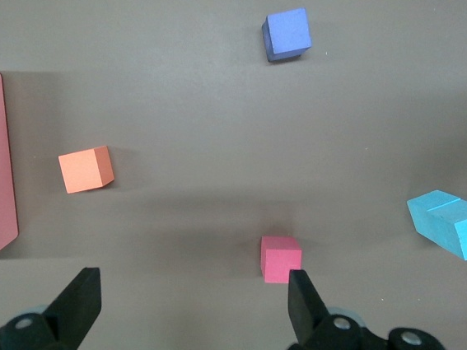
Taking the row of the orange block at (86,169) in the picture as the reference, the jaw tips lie below it.
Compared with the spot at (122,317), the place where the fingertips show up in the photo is higher.
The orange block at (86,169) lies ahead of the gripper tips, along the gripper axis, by 34.2 centimetres.
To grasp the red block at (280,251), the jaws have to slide right.
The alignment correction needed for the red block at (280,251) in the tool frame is 11.5 centimetres right and 12.5 centimetres down.
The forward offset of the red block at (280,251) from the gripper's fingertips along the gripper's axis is 34.6 centimetres.
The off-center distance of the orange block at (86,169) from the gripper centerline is 19.6 centimetres left.
